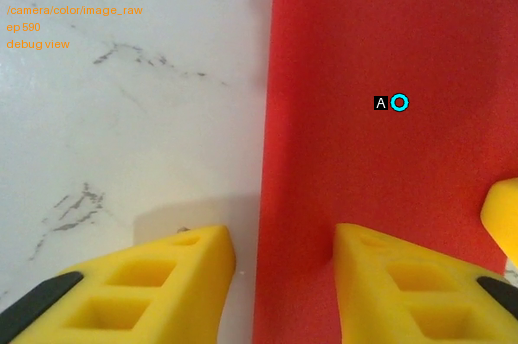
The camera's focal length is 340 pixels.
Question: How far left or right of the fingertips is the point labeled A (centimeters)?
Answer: Around 3.3 cm to the right.

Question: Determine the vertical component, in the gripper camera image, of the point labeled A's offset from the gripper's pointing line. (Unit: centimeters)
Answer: Around 3.4 cm up, I think.

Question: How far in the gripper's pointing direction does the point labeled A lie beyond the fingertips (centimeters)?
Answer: 2.0 cm or so.

